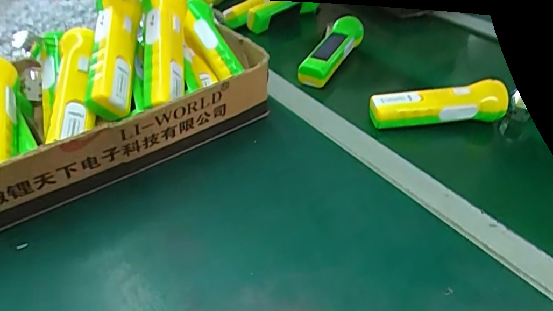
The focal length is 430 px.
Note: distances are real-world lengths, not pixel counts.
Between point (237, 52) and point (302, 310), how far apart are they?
1.249 ft

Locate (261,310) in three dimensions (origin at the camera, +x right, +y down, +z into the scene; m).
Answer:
(-0.013, 0.127, 0.351)

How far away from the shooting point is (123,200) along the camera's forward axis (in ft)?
1.548

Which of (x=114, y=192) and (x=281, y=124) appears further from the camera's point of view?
(x=281, y=124)

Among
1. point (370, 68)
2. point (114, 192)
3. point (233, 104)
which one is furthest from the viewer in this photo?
point (370, 68)

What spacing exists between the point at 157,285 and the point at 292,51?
2.698ft

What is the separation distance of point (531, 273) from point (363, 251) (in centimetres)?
14.9

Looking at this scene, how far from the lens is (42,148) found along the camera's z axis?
39.6 centimetres

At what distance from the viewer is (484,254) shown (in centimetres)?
39.8

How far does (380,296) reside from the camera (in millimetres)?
358

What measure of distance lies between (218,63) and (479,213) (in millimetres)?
376

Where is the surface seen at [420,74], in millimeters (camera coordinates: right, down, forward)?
(428, -241, 1272)

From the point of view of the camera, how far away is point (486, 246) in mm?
404

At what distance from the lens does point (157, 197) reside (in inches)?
19.17

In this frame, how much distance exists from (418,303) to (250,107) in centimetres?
31.4

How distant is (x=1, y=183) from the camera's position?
38.8cm

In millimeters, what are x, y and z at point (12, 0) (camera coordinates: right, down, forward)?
(-673, -396, 1091)

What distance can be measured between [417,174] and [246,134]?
0.728ft

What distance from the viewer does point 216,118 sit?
0.520 meters

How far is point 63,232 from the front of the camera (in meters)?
0.431

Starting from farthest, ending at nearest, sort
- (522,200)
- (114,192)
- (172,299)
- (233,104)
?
(522,200), (233,104), (114,192), (172,299)

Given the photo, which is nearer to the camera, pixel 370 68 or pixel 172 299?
pixel 172 299

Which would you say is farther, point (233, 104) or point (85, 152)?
point (233, 104)
